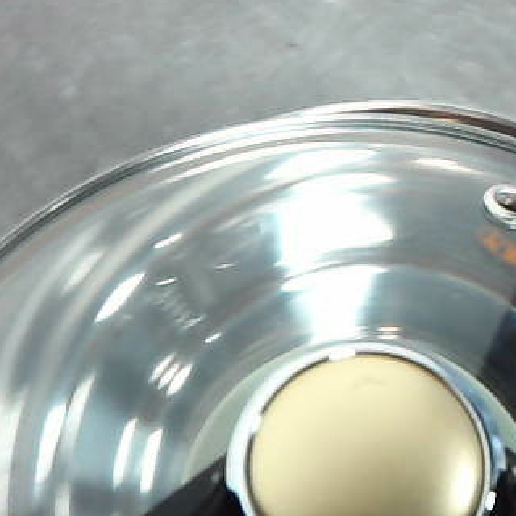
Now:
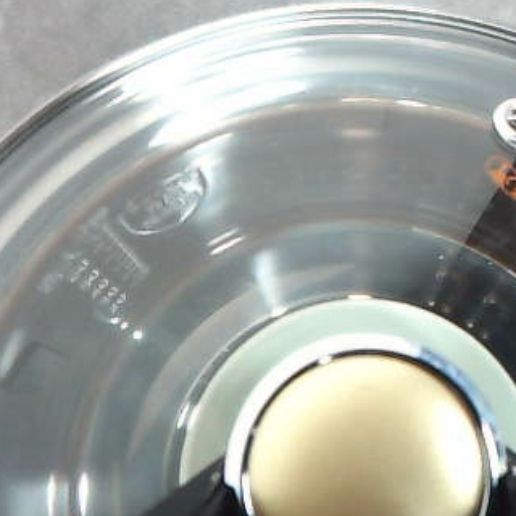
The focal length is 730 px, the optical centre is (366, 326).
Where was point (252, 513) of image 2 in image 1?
moved
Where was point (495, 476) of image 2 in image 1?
moved
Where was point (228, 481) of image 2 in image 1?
moved
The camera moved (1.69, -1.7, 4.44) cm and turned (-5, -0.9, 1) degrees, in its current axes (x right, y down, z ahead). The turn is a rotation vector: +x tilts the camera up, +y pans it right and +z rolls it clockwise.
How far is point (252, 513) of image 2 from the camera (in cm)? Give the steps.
In image 1: it moved, so can't triangulate
Estimated depth ~ 11.0 cm
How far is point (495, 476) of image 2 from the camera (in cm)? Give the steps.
In image 1: it moved, so can't triangulate
Estimated depth ~ 11.7 cm
